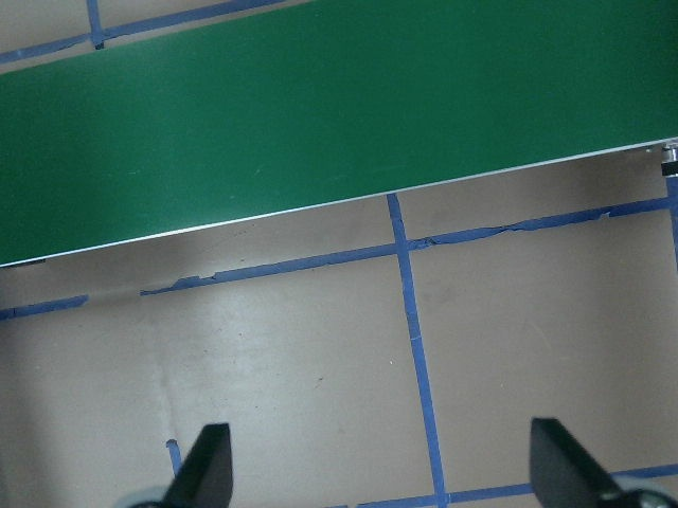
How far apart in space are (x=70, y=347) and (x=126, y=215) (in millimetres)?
175

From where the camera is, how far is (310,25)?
367mm

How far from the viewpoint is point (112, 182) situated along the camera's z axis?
1.282 ft

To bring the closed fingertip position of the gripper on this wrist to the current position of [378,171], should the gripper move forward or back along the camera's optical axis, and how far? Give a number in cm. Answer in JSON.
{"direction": "forward", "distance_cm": 21.0}

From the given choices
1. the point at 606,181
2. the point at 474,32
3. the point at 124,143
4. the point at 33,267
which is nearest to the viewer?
the point at 474,32

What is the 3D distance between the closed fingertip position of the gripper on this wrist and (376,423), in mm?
318

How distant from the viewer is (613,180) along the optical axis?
42.5 cm

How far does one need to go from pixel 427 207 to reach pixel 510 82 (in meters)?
0.125

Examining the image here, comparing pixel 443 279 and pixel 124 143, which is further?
pixel 443 279

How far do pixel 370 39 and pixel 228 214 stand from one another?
0.169 m

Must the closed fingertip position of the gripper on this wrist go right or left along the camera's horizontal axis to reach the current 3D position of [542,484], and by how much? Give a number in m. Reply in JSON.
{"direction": "right", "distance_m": 0.044}

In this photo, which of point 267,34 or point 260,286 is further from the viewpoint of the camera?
point 260,286

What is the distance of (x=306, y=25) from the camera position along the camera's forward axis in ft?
1.204

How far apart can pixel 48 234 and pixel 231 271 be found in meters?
0.151

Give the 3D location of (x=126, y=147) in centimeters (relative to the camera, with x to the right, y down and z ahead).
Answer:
(-16.9, -8.4, 38.8)

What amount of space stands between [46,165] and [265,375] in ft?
0.845

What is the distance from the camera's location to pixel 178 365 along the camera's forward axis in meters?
0.470

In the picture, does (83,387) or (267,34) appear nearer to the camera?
(267,34)

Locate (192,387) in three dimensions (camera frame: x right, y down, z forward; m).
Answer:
(-0.142, 0.128, 0.471)

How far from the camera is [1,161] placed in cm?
39.0

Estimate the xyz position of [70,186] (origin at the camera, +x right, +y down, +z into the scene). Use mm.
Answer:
(-216, -54, 393)

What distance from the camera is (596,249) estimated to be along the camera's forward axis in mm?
431

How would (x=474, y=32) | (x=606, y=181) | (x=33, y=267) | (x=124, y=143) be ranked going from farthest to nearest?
(x=33, y=267)
(x=606, y=181)
(x=124, y=143)
(x=474, y=32)

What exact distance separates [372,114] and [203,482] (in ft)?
0.996

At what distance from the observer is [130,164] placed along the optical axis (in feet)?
1.276

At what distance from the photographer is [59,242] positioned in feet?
1.288

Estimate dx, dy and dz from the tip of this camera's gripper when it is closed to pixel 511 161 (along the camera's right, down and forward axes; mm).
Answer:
(113, -126, 201)
